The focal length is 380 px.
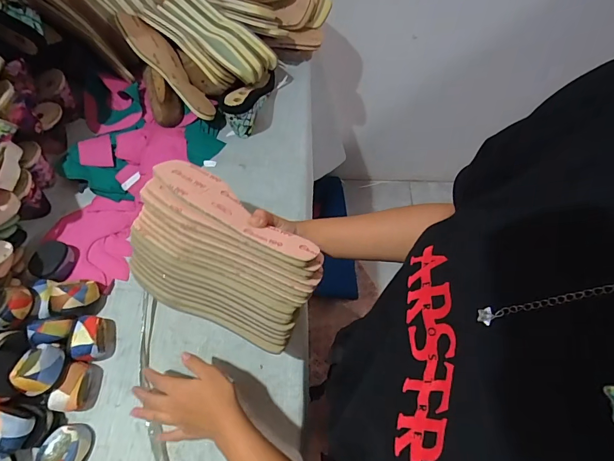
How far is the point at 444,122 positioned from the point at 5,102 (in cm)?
115.6

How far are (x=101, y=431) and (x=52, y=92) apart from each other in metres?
0.583

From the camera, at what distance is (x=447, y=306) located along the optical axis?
0.228m

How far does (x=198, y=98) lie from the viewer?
711 millimetres

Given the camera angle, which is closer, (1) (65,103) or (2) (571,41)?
(1) (65,103)

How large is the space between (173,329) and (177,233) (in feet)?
0.698

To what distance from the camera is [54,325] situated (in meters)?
0.532

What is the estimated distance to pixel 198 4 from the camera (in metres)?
0.718

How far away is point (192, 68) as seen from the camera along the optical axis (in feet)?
2.395

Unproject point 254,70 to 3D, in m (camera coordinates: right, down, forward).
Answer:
(-0.098, -0.298, 0.697)

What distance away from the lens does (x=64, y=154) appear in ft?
2.261

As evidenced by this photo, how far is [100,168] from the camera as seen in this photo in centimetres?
66.7

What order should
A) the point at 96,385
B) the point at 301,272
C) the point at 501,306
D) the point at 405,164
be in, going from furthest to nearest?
the point at 405,164 > the point at 96,385 > the point at 301,272 > the point at 501,306

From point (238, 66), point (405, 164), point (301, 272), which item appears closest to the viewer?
point (301, 272)

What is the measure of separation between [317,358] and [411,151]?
2.594 ft

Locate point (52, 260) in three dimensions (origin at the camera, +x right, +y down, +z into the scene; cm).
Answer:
(-39.6, 4.7, 58.4)

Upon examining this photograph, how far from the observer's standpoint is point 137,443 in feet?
1.665

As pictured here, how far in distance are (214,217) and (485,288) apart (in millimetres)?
297

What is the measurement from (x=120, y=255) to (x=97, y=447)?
0.282 meters

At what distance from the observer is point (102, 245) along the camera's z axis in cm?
63.0

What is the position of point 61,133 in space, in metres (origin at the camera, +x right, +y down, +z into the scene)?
(-0.456, -0.181, 0.698)

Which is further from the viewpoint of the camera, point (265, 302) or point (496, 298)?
point (265, 302)

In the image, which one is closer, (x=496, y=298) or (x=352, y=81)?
(x=496, y=298)
